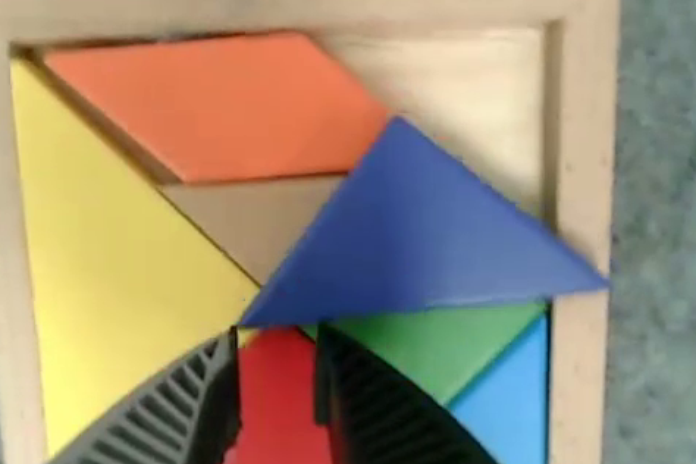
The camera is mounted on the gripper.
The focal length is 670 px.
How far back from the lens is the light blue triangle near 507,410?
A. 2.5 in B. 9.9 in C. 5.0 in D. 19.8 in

C

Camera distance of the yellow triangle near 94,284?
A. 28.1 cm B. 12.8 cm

B

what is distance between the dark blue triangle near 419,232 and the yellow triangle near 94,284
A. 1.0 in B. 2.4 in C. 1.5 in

B

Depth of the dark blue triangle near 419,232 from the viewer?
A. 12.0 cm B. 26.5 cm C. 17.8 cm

A

